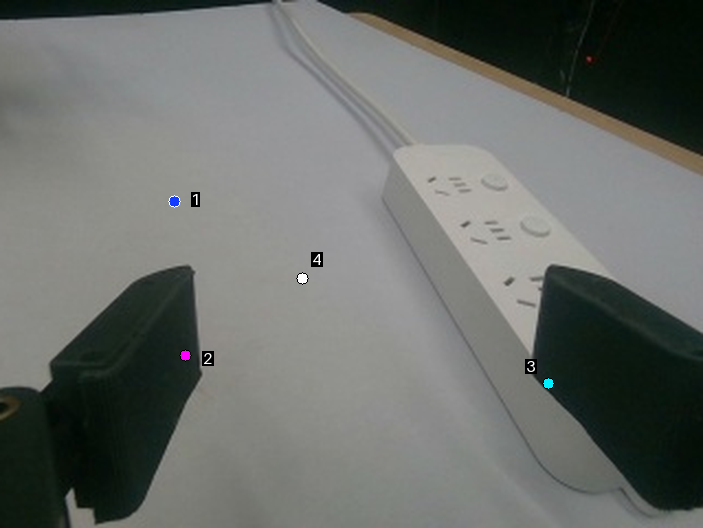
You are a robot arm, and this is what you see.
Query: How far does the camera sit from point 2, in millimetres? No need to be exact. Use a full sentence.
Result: Measured from the camera, point 2 is 85 mm away.
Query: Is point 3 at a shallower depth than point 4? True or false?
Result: true
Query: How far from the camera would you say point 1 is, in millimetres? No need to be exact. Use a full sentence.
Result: The distance between the camera and point 1 comes out to 271 mm.
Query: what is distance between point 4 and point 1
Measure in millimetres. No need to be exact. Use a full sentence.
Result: The 3D distance between point 4 and point 1 comes to 95 mm.
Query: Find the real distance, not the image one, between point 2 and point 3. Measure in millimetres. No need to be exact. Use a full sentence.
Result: The distance separating point 2 and point 3 is roughly 70 mm.
